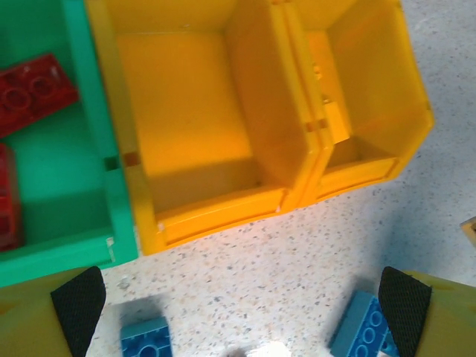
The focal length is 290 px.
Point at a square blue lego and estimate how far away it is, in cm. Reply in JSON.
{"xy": [146, 338], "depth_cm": 19.3}
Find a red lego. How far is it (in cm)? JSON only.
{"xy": [37, 88], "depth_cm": 18.0}
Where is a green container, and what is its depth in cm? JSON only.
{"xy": [78, 224], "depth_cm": 20.0}
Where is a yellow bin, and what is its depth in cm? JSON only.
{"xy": [232, 137], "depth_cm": 24.9}
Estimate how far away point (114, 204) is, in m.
0.143
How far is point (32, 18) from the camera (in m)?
0.185
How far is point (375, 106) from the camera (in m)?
0.265
